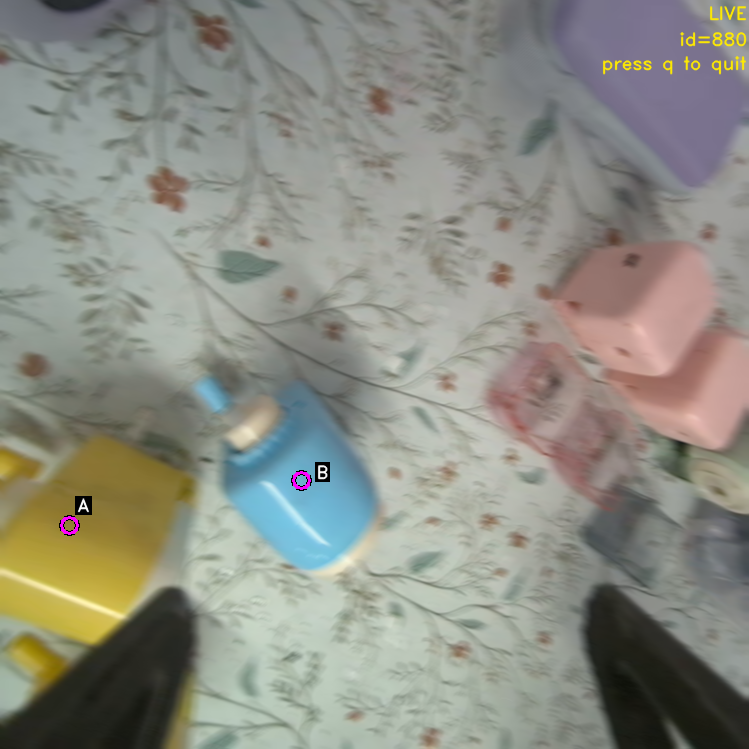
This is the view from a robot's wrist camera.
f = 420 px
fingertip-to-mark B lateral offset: Left: 40 mm
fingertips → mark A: 135 mm
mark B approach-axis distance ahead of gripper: 74 mm
